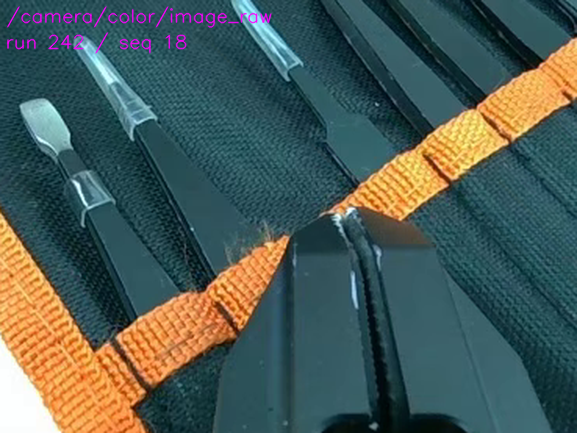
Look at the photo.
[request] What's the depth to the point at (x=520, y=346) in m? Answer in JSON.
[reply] {"value_m": 0.100}
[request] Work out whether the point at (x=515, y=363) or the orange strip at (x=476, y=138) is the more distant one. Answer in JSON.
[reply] {"value": "orange strip at (x=476, y=138)"}
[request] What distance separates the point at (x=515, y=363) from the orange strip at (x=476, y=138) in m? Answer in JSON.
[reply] {"value_m": 0.059}
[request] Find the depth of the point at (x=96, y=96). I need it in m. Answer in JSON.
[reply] {"value_m": 0.122}
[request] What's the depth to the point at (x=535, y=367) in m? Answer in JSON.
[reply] {"value_m": 0.099}
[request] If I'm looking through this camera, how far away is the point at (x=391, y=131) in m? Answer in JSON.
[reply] {"value_m": 0.120}
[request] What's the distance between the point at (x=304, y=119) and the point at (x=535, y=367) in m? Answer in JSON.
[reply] {"value_m": 0.061}
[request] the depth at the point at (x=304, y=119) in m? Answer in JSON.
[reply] {"value_m": 0.122}
